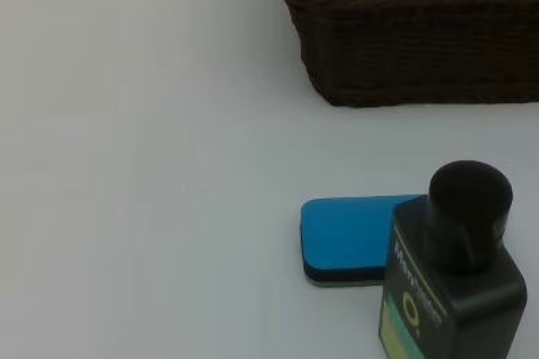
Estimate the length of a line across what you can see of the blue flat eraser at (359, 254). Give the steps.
Actual size ≈ 5.0 cm
Edges: (358, 198), (361, 285)
Apparent size = √((361 − 358)² + (285 − 198)²) = 87 px
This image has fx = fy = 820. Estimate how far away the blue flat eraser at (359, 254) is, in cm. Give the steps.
Depth = focal length × actual size / apparent size = 820 × 5.0 / 87 = 47.1 cm
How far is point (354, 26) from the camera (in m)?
0.455
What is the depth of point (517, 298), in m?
0.328
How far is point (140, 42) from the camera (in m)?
0.548
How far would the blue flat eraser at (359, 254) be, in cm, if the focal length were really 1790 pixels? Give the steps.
Depth = focal length × actual size / apparent size = 1790 × 5.0 / 87 = 102.9 cm
